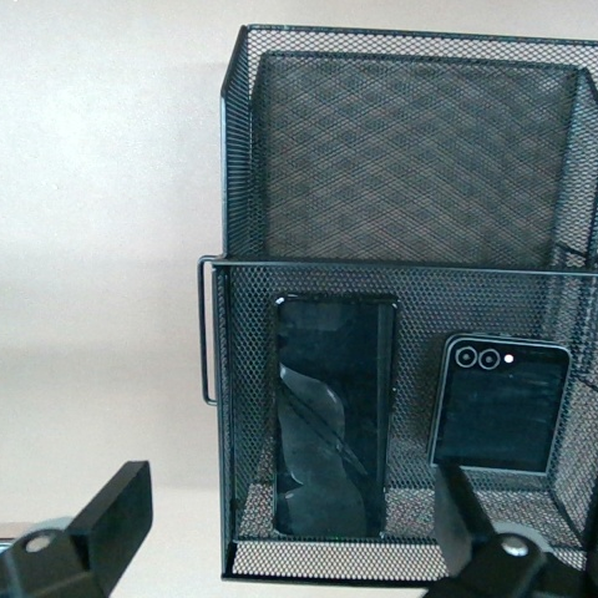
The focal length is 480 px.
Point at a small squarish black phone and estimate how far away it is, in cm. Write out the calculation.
Position in the image: (498, 404)
Endpoints: (439, 397), (559, 410)
Apparent span = √((559 − 439)² + (410 − 397)²) = 121 px
Real span ≈ 7.0 cm
Depth = focal length × real span / apparent span = 480 × 7.0 / 121 = 27.8 cm
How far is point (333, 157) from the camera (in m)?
0.377
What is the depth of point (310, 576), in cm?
29.3
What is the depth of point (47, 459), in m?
0.443
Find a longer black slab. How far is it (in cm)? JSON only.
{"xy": [334, 411], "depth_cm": 28.7}
